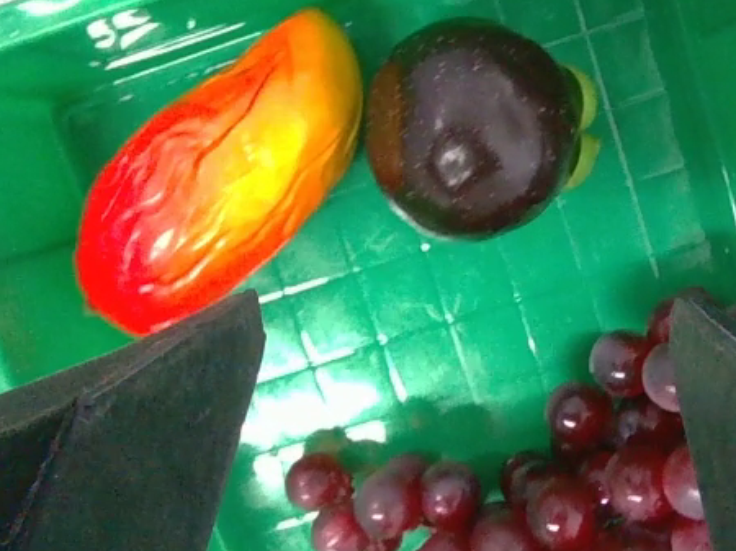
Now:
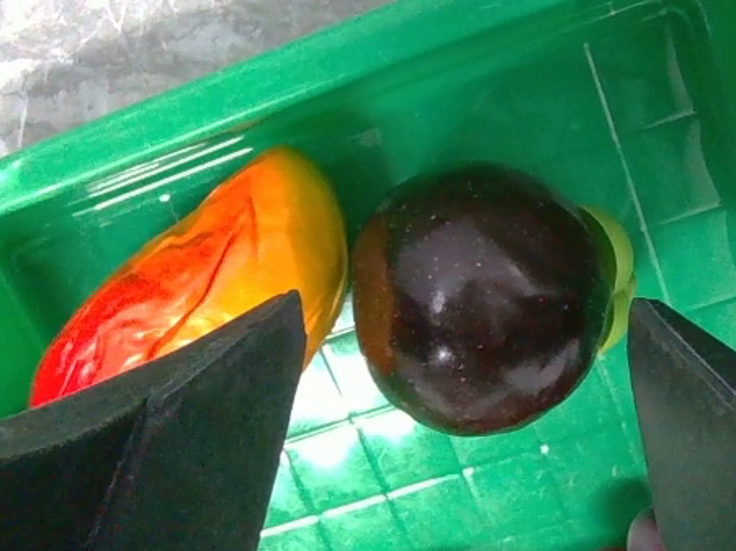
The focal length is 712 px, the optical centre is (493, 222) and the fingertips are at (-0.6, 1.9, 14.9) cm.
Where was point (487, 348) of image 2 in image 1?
[485, 149]
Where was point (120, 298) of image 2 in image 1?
[173, 116]
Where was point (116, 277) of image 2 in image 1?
[169, 106]
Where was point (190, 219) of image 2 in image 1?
[233, 61]
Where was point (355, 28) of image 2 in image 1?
out of view
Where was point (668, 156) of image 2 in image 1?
[627, 50]
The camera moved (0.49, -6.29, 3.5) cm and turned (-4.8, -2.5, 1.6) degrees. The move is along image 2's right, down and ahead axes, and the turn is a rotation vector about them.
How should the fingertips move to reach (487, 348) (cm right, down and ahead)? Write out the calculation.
In image 1: (485, 149)
Lens distortion: small
Corrected for the turn = (485, 149) rotated by (4.8, 2.5, -1.6) degrees = (513, 88)
Parallax in y = 88 - 348 = -260 px
Pixels from centre = 88 - 222 = -134 px
Depth = (focal length · move down - pixels from centre · move ahead) / parallax = (712 · (-6.29) - (-134) · 3.5) / (-260) = (-4478.48 - (-469)) / (-260) = -4009.48 / (-260) = 15.4 cm
Right of the camera = (x - centre x) · depth / focal length = (487 - 493) · 15.4 / 712 = -0.1 cm
Down from the camera = (y - centre y) · depth / focal length = (348 - 222) · 15.4 / 712 = 2.7 cm
Offset = (right, down, depth) - fingertips = (-0.1, 2.7, 15.4) - (-0.6, 1.9, 14.9) = (0.5, 0.8, 0.5) cm
Between the fingers? yes
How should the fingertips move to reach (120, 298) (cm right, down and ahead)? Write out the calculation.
In image 1: (173, 116)
Lens distortion: small
Corrected for the turn = (173, 116) rotated by (4.8, 2.5, -1.6) degrees = (201, 65)
Parallax in y = 65 - 298 = -233 px
Pixels from centre = 65 - 222 = -157 px
Depth = (focal length · move down - pixels from centre · move ahead) / parallax = (712 · (-6.29) - (-157) · 3.5) / (-233) = (-4478.48 - (-549.5)) / (-233) = -3928.98 / (-233) = 16.9 cm
Right of the camera = (x - centre x) · depth / focal length = (120 - 493) · 16.9 / 712 = -8.9 cm
Down from the camera = (y - centre y) · depth / focal length = (298 - 222) · 16.9 / 712 = 1.8 cm
Offset = (right, down, depth) - fingertips = (-8.9, 1.8, 16.9) - (-0.6, 1.9, 14.9) = (-8.3, -0.1, 2.0) cm
Between the fingers? no
